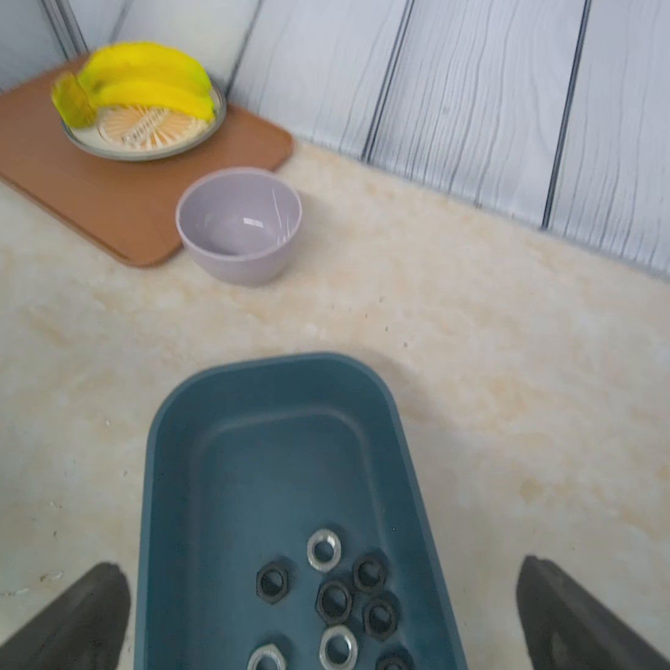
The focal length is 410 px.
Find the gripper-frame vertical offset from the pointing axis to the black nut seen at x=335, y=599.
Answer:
Down: 0.179m
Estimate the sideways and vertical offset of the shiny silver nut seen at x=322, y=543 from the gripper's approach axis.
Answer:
Left: 0.004m, then down: 0.164m
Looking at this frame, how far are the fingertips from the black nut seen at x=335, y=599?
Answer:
0.209m
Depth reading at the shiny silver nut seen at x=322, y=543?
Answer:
0.290m
